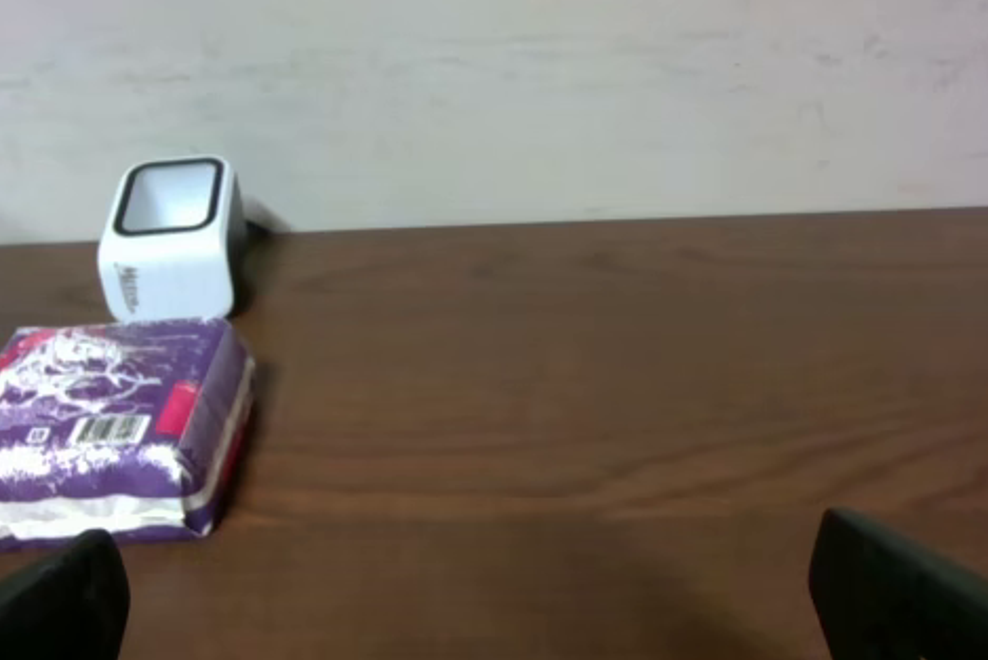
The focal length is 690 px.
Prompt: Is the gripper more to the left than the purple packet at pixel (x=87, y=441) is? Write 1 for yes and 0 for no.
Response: 0

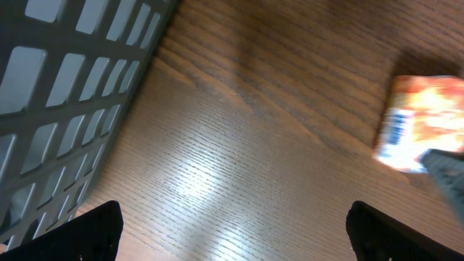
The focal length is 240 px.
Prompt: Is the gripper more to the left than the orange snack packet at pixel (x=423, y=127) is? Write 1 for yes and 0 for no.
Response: 1

